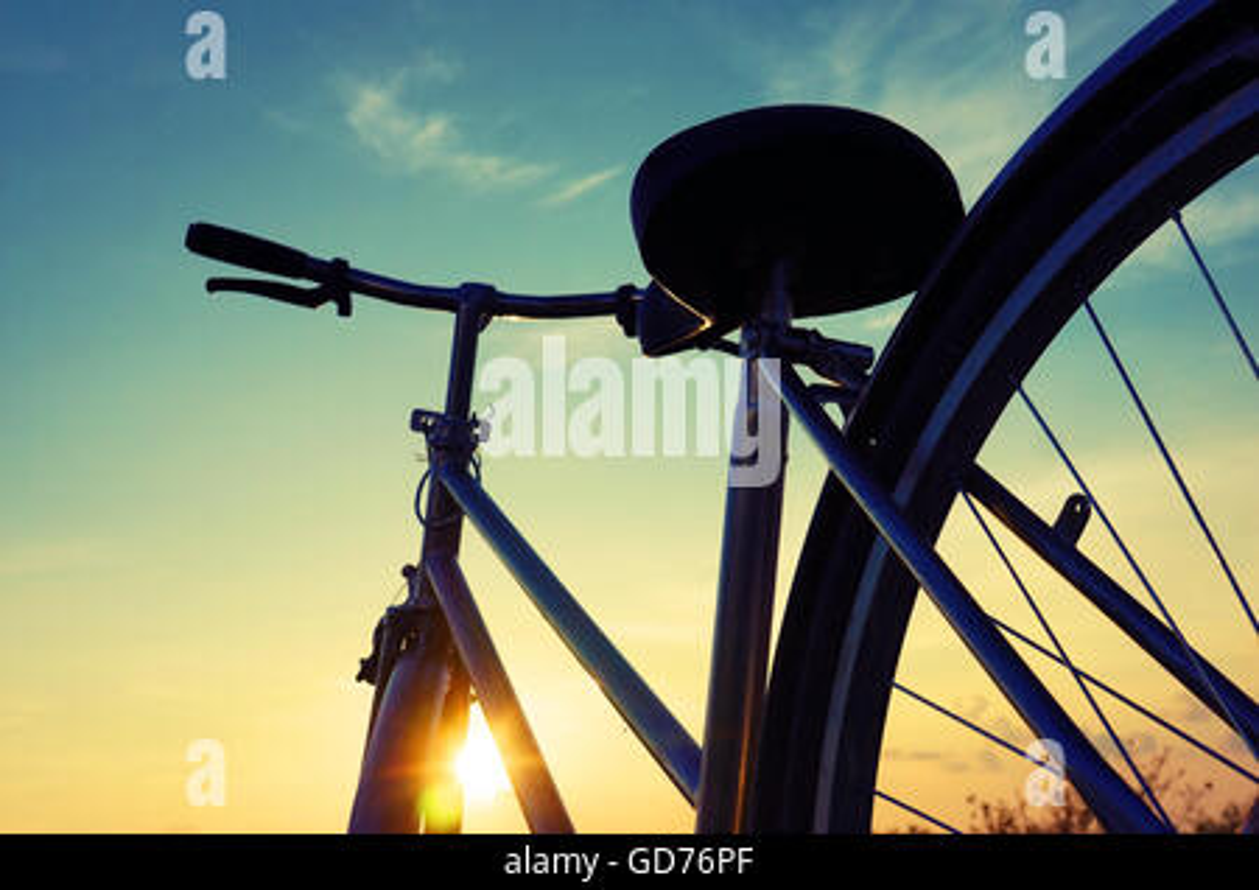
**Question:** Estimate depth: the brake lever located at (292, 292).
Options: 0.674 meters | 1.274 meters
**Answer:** 1.274 meters

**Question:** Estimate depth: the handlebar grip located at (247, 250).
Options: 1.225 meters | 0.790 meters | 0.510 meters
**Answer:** 1.225 meters

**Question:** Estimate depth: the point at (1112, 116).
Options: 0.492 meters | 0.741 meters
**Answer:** 0.741 meters

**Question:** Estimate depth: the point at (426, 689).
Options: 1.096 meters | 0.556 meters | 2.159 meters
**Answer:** 1.096 meters

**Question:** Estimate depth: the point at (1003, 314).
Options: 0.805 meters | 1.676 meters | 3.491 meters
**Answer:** 0.805 meters

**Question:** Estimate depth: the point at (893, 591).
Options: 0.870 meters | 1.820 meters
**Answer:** 0.870 meters

